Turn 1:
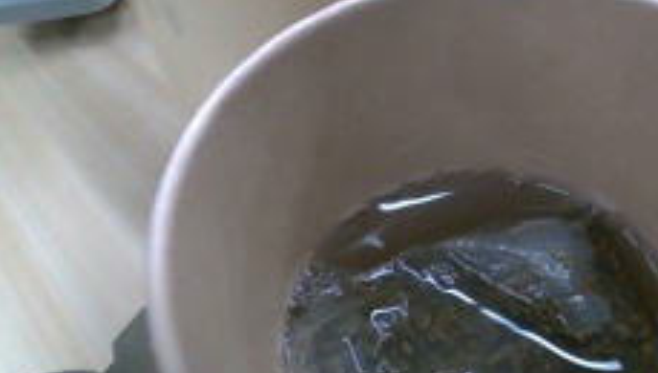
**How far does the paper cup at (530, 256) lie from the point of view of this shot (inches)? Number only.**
5.1

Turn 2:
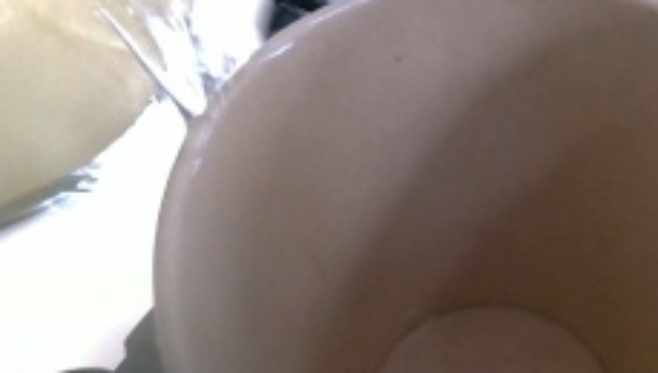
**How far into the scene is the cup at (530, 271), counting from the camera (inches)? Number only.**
5.9

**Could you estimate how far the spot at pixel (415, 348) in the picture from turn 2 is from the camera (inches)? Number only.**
6.2

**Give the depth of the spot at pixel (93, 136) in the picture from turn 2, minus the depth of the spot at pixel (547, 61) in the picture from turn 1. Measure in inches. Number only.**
7.2

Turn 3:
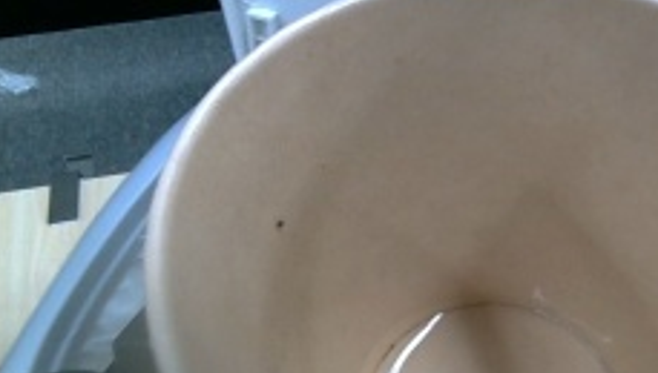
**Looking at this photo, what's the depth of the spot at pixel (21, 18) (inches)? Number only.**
56.2

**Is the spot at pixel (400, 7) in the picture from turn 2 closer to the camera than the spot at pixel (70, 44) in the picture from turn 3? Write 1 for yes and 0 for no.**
1

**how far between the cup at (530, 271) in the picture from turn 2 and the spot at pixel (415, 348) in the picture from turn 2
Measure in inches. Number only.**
1.4

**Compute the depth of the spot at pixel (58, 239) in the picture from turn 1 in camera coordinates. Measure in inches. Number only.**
10.4

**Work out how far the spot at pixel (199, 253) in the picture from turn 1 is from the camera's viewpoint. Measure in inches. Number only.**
3.2

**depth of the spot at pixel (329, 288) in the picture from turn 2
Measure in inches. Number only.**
4.8

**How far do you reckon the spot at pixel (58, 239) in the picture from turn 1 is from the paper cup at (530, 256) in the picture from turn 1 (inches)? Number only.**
7.9

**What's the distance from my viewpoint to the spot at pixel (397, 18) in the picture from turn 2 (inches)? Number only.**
3.8

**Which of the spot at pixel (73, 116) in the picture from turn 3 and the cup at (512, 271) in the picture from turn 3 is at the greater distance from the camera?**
spot at pixel (73, 116) in the picture from turn 3

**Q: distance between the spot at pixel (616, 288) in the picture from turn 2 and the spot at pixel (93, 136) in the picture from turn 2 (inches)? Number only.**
9.2

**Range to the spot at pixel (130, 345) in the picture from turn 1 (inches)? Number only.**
3.2

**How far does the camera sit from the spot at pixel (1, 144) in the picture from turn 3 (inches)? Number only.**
56.5

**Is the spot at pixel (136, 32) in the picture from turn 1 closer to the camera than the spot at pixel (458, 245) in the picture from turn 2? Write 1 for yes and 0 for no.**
0

